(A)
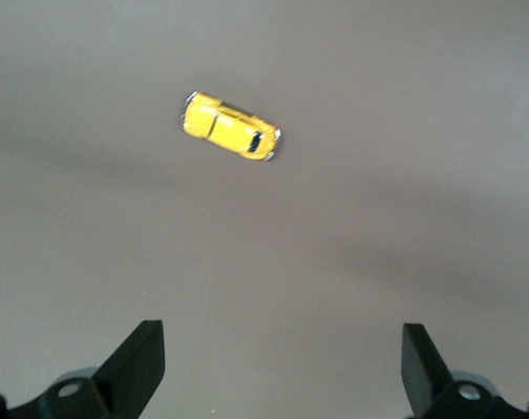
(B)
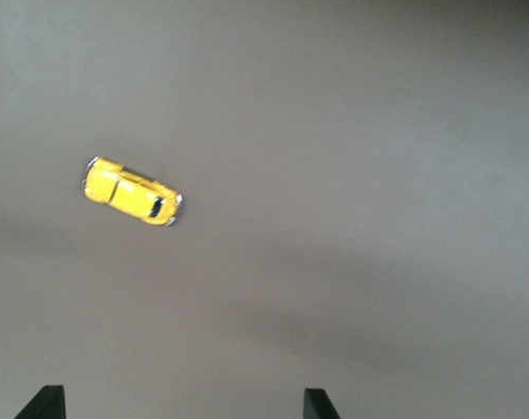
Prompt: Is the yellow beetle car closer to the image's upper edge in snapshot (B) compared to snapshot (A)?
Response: no

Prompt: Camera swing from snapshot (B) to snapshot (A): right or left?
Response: left

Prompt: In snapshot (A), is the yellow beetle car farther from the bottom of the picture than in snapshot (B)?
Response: yes

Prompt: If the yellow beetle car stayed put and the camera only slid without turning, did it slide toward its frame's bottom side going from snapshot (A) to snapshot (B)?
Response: no

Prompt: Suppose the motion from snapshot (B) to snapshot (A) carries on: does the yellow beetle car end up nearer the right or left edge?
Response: right

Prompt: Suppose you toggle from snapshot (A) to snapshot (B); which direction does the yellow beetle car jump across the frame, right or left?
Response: left

